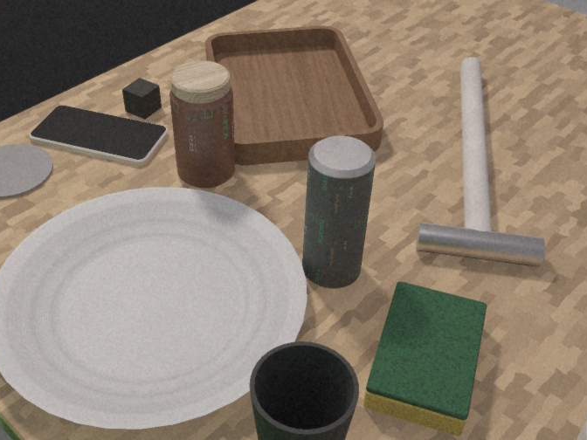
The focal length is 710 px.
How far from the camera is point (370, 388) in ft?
1.735

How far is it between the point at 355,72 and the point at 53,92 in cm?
49.8

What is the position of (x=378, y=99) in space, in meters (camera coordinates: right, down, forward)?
(0.102, -0.146, 0.867)

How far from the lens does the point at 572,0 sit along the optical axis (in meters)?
2.667

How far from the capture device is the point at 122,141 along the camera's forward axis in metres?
0.776

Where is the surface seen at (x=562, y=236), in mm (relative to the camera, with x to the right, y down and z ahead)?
(257, 15, 698)

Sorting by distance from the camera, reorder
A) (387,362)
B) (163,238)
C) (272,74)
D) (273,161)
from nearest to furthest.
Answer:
(387,362)
(163,238)
(273,161)
(272,74)

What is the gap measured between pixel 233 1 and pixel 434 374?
94.0 centimetres

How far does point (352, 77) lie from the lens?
870 millimetres

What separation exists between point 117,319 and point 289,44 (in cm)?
49.1

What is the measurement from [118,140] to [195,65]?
0.487ft

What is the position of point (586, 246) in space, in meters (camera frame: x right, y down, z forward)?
(0.276, 0.025, 0.688)

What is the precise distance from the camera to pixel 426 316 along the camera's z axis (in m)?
0.581

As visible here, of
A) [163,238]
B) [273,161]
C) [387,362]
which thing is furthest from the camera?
[273,161]

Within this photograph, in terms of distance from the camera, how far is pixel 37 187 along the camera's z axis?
726 mm

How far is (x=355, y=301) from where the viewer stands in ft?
2.058

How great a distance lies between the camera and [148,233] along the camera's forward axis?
67.3 centimetres

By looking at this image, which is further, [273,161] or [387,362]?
[273,161]

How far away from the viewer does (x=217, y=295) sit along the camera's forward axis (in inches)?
24.47

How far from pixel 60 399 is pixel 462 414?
29.3 centimetres

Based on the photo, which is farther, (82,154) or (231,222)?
(82,154)

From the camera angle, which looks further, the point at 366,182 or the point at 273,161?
the point at 273,161
